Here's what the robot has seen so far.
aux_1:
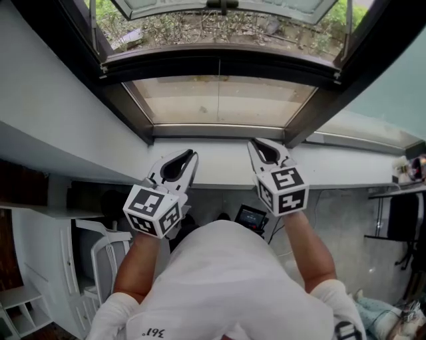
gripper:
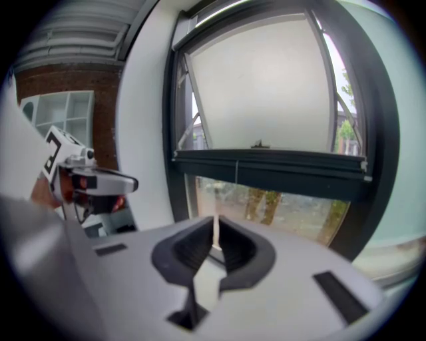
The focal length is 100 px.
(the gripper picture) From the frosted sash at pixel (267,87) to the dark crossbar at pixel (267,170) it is 45.3 centimeters.
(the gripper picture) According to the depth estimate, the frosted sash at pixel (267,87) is 40.1 centimeters from the camera.
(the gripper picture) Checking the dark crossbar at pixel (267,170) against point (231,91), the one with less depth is the dark crossbar at pixel (267,170).
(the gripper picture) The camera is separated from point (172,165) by 58.9 centimeters.
